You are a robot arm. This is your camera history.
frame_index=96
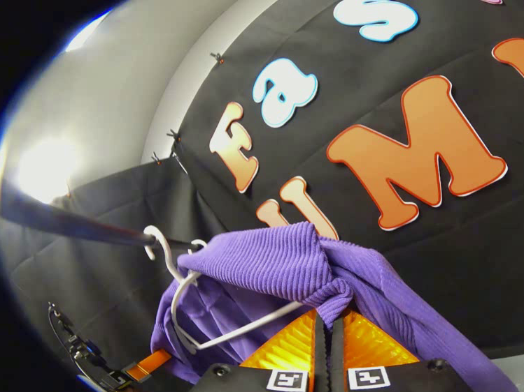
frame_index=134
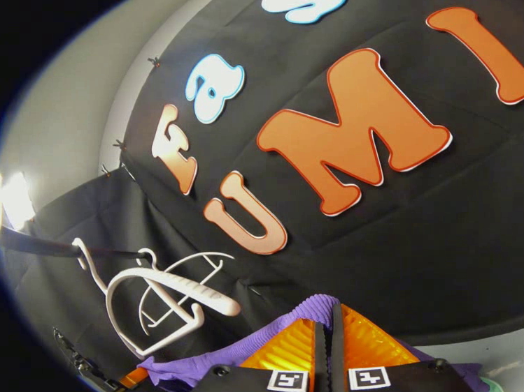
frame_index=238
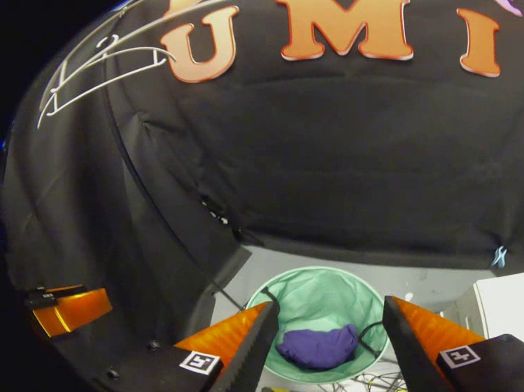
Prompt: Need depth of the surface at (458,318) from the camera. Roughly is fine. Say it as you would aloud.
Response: three hundred fifty-four millimetres

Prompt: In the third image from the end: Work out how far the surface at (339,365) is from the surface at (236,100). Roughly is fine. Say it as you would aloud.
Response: nine hundred sixty-seven millimetres

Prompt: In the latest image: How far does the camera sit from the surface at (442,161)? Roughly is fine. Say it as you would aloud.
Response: five hundred ninety-nine millimetres

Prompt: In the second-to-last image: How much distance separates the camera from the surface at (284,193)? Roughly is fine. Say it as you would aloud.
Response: six hundred thirty-three millimetres

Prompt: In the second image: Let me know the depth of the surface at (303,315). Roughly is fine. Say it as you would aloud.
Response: one hundred nineteen millimetres

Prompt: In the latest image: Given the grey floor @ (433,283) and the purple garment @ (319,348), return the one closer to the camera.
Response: the purple garment

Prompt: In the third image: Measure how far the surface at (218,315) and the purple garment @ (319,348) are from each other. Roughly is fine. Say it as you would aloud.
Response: five hundred thirty-five millimetres

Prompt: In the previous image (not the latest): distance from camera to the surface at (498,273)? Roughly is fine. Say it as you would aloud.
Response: three hundred forty-nine millimetres

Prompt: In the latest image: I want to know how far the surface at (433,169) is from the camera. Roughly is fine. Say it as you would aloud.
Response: six hundred thirty millimetres

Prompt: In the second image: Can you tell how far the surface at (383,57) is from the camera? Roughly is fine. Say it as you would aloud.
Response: three hundred sixty-four millimetres

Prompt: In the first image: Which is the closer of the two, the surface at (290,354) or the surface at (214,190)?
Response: the surface at (290,354)

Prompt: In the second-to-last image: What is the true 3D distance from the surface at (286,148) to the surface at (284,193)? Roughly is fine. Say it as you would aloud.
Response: one hundred forty-three millimetres

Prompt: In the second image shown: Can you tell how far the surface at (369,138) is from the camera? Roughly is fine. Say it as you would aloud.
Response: four hundred fifty-one millimetres

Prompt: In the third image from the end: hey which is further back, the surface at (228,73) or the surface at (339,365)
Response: the surface at (228,73)

